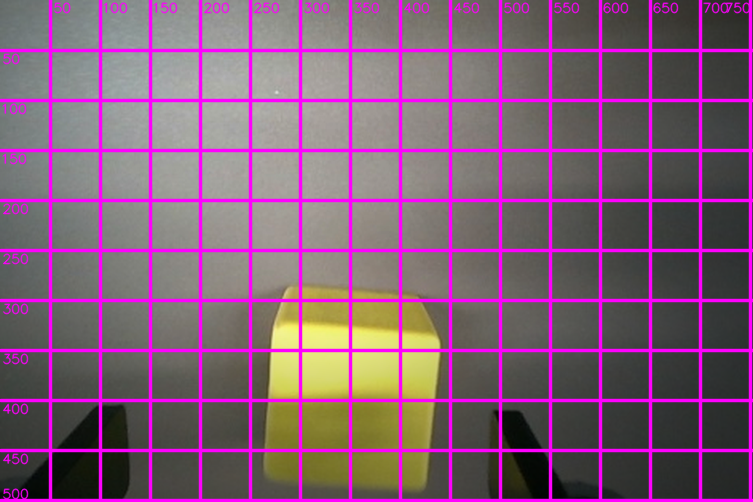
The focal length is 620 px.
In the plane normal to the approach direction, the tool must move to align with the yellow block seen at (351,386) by 1.0cm to the right and 0.3cm up.
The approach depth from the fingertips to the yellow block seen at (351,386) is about 1.9cm.
